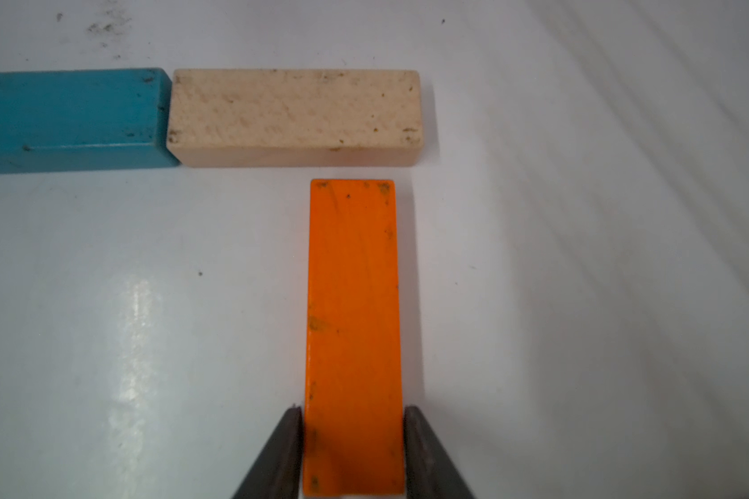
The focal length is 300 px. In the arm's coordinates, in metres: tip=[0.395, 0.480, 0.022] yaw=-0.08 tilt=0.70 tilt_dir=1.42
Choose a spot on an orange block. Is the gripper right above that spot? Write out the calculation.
Orange block: at (351, 301)
Spot straight below the gripper: (352, 427)
Gap right in the picture ≈ -0.002 m
Gap up in the picture ≈ 0.037 m
Picture right, in the arm's axes = (cos(yaw), sin(yaw)) = (cos(-0.08), sin(-0.08)) = (0.997, -0.080)
Picture up, in the arm's axes = (-sin(yaw), cos(yaw)) = (0.080, 0.997)
Move = gap right * picture right + gap up * picture up = -0.002 * (0.997, -0.080) + 0.037 * (0.080, 0.997) = (0.001, 0.037) m
Goal = tip + move = (0.395, 0.480) + (0.001, 0.037) = (0.396, 0.517) m
Length of the move = sqrt(0.001^2 + 0.037^2) = 0.037 m
Lined up (within 0.02 m)? 0.037 >= 0.02, so no
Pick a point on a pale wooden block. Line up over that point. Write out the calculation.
Pale wooden block: at (293, 111)
Spot straight below the gripper: (352, 427)
Gap right in the picture ≈ -0.023 m
Gap up in the picture ≈ 0.097 m
Picture right, in the arm's axes = (cos(yaw), sin(yaw)) = (cos(-0.08), sin(-0.08)) = (0.997, -0.080)
Picture up, in the arm's axes = (-sin(yaw), cos(yaw)) = (0.080, 0.997)
Move = gap right * picture right + gap up * picture up = -0.023 * (0.997, -0.080) + 0.097 * (0.080, 0.997) = (-0.015, 0.099) m
Goal = tip + move = (0.395, 0.480) + (-0.015, 0.099) = (0.380, 0.579) m
Length of the move = sqrt((-0.015)^2 + 0.099^2) = 0.100 m
Lined up to begin with (within 0.02 m)? 0.100 >= 0.02, so no
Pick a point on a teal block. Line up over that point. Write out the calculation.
Teal block: at (43, 115)
Spot straight below the gripper: (352, 427)
Gap right in the picture ≈ -0.107 m
Gap up in the picture ≈ 0.093 m
Picture right, in the arm's axes = (cos(yaw), sin(yaw)) = (cos(-0.08), sin(-0.08)) = (0.997, -0.080)
Picture up, in the arm's axes = (-sin(yaw), cos(yaw)) = (0.080, 0.997)
Move = gap right * picture right + gap up * picture up = -0.107 * (0.997, -0.080) + 0.093 * (0.080, 0.997) = (-0.099, 0.101) m
Goal = tip + move = (0.395, 0.480) + (-0.099, 0.101) = (0.296, 0.581) m
Length of the move = sqrt((-0.099)^2 + 0.101^2) = 0.141 m
Lined up to begin with (within 0.02 m)? 0.141 >= 0.02, so no
